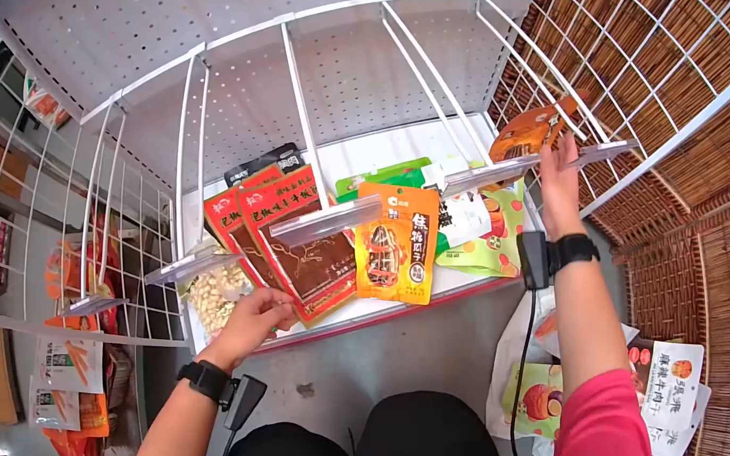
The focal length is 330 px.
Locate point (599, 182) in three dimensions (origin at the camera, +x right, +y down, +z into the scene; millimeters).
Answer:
(499, -111, 572)

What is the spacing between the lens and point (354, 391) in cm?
64.6

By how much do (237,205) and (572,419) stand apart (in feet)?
1.81

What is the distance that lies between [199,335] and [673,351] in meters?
0.91

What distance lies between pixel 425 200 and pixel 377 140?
182 mm

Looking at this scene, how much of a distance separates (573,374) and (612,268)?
0.63 meters

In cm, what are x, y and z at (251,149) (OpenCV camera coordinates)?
(-22.1, -15.4, 59.9)

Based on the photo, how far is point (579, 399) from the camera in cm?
22.7

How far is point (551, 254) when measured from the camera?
0.34m

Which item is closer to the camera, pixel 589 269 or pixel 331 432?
pixel 589 269

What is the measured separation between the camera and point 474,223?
0.53 meters

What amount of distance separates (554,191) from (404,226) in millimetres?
250

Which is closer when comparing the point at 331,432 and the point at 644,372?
the point at 644,372

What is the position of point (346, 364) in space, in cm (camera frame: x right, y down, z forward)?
(-4.6, 29.2, 66.3)

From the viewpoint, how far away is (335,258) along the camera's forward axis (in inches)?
21.25

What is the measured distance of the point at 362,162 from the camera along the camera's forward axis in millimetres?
627

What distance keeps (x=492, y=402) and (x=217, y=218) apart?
0.66m

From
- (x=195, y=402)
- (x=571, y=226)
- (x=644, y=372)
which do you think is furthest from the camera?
(x=644, y=372)

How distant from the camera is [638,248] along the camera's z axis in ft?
1.91

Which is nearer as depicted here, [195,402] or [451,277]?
[195,402]

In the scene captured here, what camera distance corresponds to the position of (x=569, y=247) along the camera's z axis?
324mm

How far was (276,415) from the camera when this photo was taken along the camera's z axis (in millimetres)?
652

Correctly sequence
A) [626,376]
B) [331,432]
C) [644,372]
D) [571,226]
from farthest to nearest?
[331,432] → [644,372] → [571,226] → [626,376]
